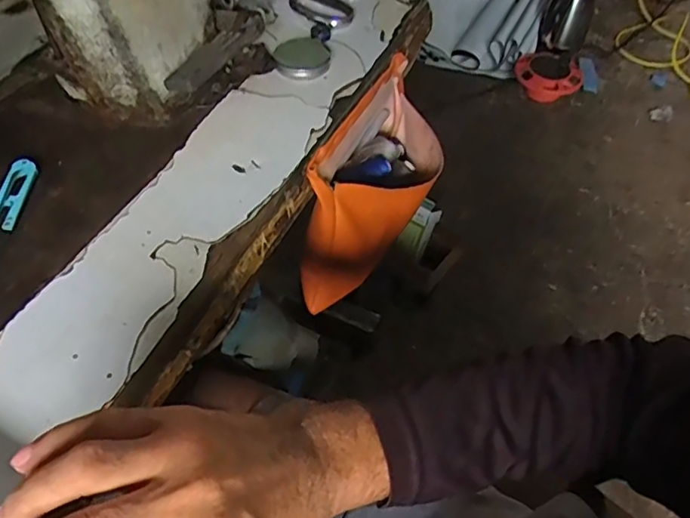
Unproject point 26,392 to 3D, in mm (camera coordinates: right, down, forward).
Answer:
(-194, 81, 350)

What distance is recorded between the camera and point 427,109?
5.698 ft

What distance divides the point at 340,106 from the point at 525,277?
917 millimetres

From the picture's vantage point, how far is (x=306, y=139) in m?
0.498

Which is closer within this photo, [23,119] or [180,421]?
[180,421]

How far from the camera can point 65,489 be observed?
9.14 inches

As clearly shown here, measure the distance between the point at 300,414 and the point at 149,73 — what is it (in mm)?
315

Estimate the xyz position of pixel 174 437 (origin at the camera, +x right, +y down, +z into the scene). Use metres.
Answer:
(-0.077, 0.080, 0.259)

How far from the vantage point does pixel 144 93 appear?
0.487 metres

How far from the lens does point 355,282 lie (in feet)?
2.033

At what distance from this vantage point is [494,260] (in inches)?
52.18

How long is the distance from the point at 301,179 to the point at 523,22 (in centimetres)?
173.6

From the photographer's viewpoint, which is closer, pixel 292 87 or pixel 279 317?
pixel 292 87

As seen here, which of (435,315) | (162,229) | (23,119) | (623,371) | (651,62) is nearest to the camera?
(623,371)

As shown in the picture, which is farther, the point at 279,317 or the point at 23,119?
the point at 279,317

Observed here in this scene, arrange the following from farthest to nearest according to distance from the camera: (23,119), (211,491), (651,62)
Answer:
(651,62), (23,119), (211,491)

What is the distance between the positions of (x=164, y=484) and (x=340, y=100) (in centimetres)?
38.6

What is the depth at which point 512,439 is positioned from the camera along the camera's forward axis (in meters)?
0.337

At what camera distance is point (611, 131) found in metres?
1.682

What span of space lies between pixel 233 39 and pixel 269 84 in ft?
0.174

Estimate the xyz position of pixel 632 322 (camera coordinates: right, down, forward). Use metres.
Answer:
(0.672, 0.148, 1.350)

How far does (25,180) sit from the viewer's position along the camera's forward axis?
0.458m

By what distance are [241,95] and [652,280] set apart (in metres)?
1.170
